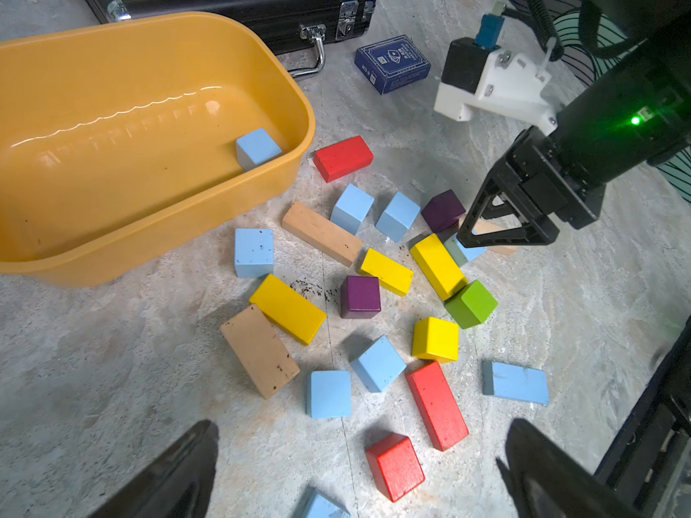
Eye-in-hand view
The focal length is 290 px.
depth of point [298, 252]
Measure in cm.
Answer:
27.8
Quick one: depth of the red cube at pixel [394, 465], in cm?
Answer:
20.3
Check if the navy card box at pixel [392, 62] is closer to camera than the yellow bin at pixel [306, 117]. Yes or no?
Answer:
No
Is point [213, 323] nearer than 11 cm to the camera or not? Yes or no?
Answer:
No
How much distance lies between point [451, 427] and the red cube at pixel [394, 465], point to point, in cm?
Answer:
6.2
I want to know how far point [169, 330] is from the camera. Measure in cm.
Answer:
23.1
